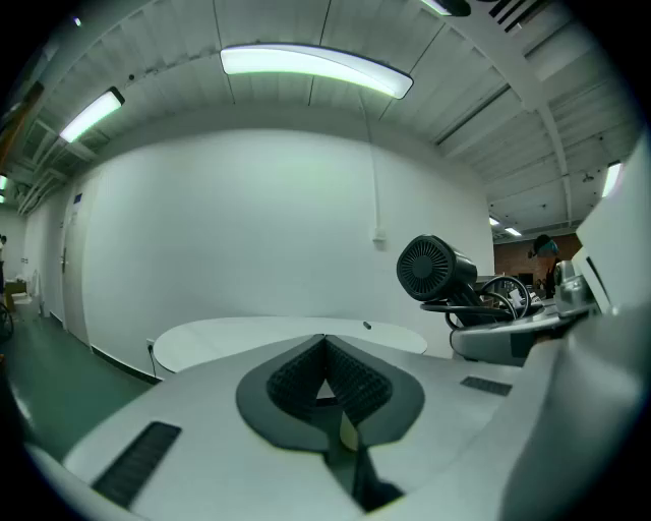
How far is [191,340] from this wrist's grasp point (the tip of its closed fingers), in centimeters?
74.0

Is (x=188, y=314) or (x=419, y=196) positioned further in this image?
(x=419, y=196)

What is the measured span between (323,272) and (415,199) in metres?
1.05

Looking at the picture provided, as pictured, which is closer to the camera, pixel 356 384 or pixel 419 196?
pixel 356 384

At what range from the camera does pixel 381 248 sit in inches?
43.66

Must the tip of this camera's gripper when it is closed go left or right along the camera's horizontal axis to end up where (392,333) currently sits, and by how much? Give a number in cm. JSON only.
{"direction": "right", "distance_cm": 35.4}

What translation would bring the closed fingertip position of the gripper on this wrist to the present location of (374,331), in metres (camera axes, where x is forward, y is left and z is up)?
(0.680, -0.266, -0.343)

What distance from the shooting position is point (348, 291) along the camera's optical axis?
3.401 feet

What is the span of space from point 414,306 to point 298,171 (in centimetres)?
140.2

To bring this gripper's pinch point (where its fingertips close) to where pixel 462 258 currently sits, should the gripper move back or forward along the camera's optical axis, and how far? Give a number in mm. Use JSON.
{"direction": "forward", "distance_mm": 22}

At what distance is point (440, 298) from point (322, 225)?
93.6cm

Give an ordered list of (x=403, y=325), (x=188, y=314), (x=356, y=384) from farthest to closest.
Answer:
(x=403, y=325)
(x=188, y=314)
(x=356, y=384)

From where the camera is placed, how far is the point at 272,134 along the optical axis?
3.190 feet

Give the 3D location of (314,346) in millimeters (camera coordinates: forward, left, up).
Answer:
(95, 7, -58)

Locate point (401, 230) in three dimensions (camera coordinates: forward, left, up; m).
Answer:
(1.158, -0.612, 0.241)

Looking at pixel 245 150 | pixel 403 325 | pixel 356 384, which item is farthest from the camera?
pixel 403 325

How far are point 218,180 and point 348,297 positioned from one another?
1236 mm

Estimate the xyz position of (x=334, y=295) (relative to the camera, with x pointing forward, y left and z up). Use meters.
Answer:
(1.014, -0.057, -0.239)

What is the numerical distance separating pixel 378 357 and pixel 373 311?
109.8 centimetres

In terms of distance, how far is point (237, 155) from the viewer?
2.995 feet

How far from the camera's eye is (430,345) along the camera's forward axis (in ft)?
3.90

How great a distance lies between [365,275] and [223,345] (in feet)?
3.05

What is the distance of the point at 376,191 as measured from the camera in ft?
3.70

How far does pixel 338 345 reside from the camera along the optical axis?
0.09 metres

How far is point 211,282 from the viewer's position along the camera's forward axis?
849mm

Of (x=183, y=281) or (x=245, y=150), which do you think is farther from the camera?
(x=245, y=150)

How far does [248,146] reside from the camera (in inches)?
36.70
